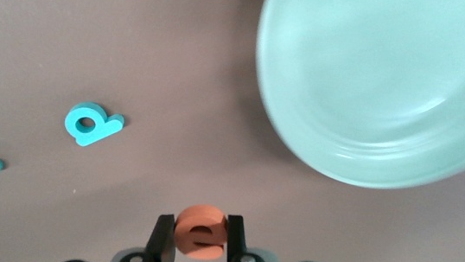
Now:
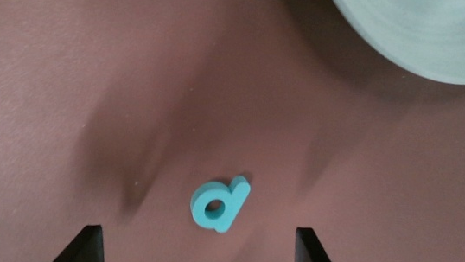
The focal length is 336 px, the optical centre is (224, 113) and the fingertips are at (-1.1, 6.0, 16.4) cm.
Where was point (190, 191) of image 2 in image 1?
[77, 100]
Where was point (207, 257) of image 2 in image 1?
[57, 156]
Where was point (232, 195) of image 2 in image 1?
[105, 124]
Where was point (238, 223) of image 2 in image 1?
[97, 147]
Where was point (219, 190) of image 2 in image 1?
[98, 114]
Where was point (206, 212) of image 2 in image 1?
[78, 122]
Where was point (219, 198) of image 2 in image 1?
[94, 120]
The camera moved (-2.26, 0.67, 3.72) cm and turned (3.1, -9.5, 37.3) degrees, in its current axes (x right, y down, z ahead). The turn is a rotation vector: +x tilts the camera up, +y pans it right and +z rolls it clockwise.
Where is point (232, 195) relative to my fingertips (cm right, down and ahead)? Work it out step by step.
Match in image 1: (105, 124)
Lens distortion: small
With the camera's turn undone = (105, 124) rotated by (-3.1, 9.5, -37.3) degrees = (196, 191)
Parallax in x = 196 - 232 = -36 px
Pixels from centre = 196 - 224 = -28 px
Depth = (focal length * move right - pixels from centre * move ahead) / parallax = (336 * (-2.26) - (-28) * 3.72) / (-36) = (-759.36 - (-104.16)) / (-36) = -655.2 / (-36) = 18.2 cm
Right of the camera = (x - centre x) * depth / focal length = (232 - 224) * 18.2 / 336 = 0.4 cm
Down from the camera = (y - centre y) * depth / focal length = (195 - 113) * 18.2 / 336 = 4.4 cm
From the fingertips = (right, down, depth) - fingertips = (0.4, 4.4, 18.2) - (-1.1, 6.0, 16.4) = (1.5, -1.6, 1.8) cm
Is that point where the fingertips would close? no
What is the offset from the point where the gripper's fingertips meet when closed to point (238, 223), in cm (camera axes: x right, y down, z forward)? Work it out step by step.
Match in image 1: (97, 147)
Lens distortion: small
With the camera's turn undone = (97, 147) rotated by (-3.1, 9.5, -37.3) degrees = (203, 214)
Parallax in x = 203 - 238 = -35 px
Pixels from centre = 203 - 224 = -21 px
Depth = (focal length * move right - pixels from centre * move ahead) / parallax = (336 * (-2.26) - (-21) * 3.72) / (-35) = (-759.36 - (-78.12)) / (-35) = -681.24 / (-35) = 19.5 cm
Right of the camera = (x - centre x) * depth / focal length = (238 - 224) * 19.5 / 336 = 0.8 cm
Down from the camera = (y - centre y) * depth / focal length = (223 - 113) * 19.5 / 336 = 6.4 cm
From the fingertips = (right, down, depth) - fingertips = (0.8, 6.4, 19.5) - (-1.1, 6.0, 16.4) = (1.9, 0.4, 3.1) cm
Is that point where the fingertips would close? no
